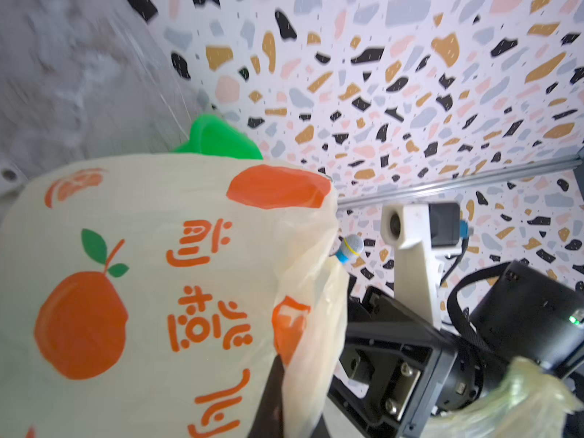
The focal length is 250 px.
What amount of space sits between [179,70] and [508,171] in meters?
0.958

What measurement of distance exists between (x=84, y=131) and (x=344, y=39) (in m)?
0.418

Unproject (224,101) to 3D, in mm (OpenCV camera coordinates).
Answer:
(-145, -232, 536)

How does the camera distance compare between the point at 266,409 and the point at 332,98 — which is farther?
the point at 332,98

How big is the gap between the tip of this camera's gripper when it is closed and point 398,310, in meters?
0.111

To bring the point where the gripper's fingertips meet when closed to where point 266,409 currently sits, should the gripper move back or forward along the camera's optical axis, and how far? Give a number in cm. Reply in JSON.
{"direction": "back", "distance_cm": 2.7}

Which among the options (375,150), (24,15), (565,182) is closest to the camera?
(24,15)

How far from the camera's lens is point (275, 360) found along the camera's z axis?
85mm

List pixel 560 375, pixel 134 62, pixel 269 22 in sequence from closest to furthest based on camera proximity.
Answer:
pixel 560 375 < pixel 134 62 < pixel 269 22

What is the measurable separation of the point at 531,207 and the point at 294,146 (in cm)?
75.5

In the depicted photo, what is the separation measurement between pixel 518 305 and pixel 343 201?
73.1cm

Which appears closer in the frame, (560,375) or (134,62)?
(560,375)

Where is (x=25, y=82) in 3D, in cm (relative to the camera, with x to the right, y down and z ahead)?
(-23.9, -11.5, 22.7)

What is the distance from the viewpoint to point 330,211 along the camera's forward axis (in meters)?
0.141

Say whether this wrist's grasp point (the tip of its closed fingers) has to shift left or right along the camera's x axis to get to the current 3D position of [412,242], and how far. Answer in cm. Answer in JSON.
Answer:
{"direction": "right", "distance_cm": 8.7}

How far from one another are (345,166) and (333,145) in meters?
0.096

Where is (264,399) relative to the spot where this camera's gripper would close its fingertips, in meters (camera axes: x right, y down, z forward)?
(-0.007, -0.008, -0.024)

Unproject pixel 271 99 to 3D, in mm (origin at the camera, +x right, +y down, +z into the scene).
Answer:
(-45, -238, 538)

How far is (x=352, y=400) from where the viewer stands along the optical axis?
0.138 metres

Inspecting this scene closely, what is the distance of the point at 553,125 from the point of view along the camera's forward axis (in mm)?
652

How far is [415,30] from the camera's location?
440 mm

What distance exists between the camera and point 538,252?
72.2 centimetres

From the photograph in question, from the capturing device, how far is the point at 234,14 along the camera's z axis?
406mm

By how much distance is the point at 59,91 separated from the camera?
9.95 inches

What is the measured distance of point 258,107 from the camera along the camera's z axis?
0.555 meters

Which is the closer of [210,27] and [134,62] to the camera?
[134,62]

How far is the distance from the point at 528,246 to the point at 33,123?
3.552ft
